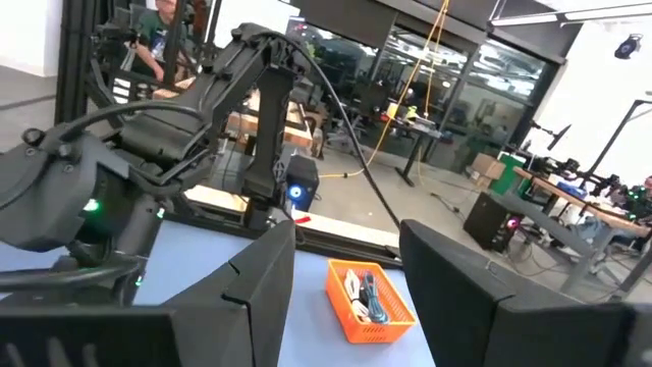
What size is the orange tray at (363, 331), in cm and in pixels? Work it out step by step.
Actual size ≈ 15.4 cm
Opposite edges: (351, 261), (387, 342)
Size in the image = √((387 − 351)² + (342 − 261)²) = 89 px
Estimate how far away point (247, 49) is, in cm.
37.8
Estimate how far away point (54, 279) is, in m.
0.194
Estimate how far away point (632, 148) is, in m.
3.367
